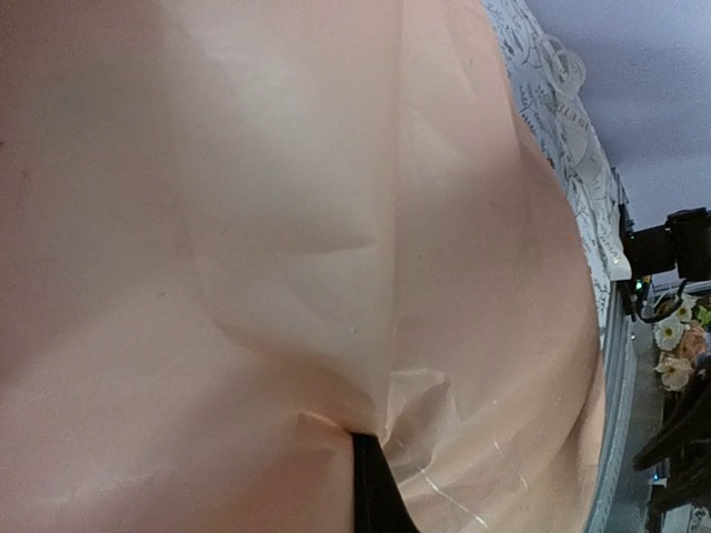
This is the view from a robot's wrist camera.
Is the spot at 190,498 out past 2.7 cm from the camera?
yes
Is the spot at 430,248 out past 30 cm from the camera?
no
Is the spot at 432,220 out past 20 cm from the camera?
no
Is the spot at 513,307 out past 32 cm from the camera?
no
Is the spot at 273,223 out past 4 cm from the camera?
yes
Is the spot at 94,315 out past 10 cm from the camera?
no
